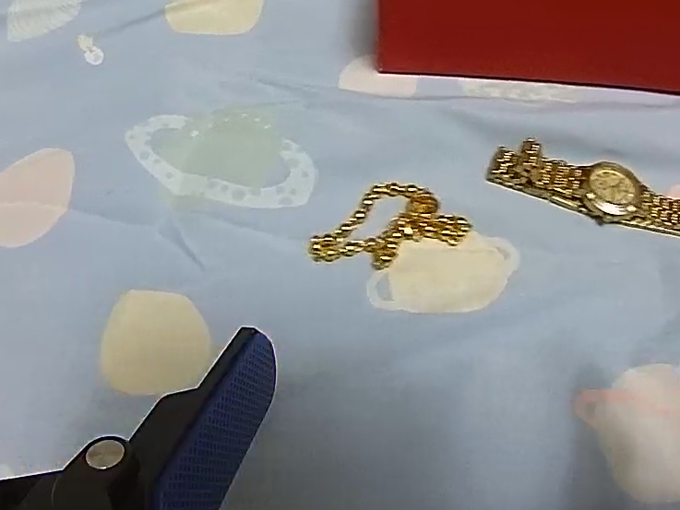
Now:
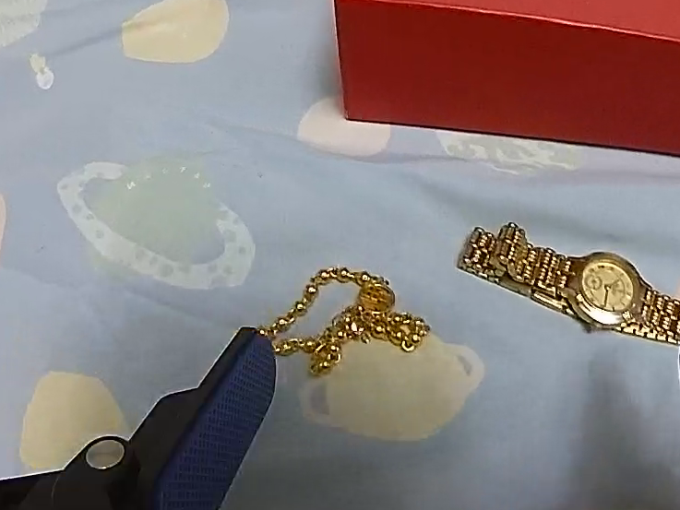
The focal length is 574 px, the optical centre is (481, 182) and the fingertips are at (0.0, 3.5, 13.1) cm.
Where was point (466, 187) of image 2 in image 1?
[490, 116]
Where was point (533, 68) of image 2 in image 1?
[537, 16]
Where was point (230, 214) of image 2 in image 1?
[292, 146]
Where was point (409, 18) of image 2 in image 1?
out of view
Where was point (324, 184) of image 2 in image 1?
[370, 120]
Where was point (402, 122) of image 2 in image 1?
[428, 72]
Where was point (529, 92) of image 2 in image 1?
[534, 37]
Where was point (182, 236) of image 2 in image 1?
[250, 166]
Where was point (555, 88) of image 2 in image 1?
[556, 32]
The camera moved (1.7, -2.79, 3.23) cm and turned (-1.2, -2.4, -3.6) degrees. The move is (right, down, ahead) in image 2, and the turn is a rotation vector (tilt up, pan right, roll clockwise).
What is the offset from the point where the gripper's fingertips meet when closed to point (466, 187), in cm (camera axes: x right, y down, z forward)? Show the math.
Match in image 1: (490, 116)
Lens distortion: small
With the camera's turn undone = (490, 116) rotated by (1.2, 2.4, 3.6) degrees = (519, 105)
Disparity in y = 105 - 187 = -82 px
Pixels from centre = 105 - 182 = -77 px
Depth = (focal length × move down - pixels from centre × move ahead) / disparity = (574 × (-2.79) - (-77) × 3.23) / (-82) = (-1601.46 - (-248.71)) / (-82) = -1352.75 / (-82) = 16.5 cm
Right of the camera = (x - centre x) × depth / focal length = (466 - 481) × 16.5 / 574 = -0.4 cm
Down from the camera = (y - centre y) × depth / focal length = (187 - 182) × 16.5 / 574 = 0.1 cm
From the fingertips = (right, down, depth) - fingertips = (-0.4, 0.1, 16.5) - (0.0, 3.5, 13.1) = (-0.4, -3.4, 3.4) cm
Would closing now pinch that exact spot? no
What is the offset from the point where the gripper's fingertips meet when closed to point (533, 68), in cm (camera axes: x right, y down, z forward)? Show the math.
Match in image 1: (537, 16)
Lens distortion: too large to triangulate
Depth by eye ≈ 15.9 cm
Right of the camera = (x - centre x) × depth / focal length = (533 - 481) × 15.9 / 574 = 1.4 cm
Down from the camera = (y - centre y) × depth / focal length = (68 - 182) × 15.9 / 574 = -3.2 cm
From the fingertips = (right, down, depth) - fingertips = (1.4, -3.2, 15.9) - (0.0, 3.5, 13.1) = (1.4, -6.7, 2.8) cm
Would closing now pinch that exact spot? no
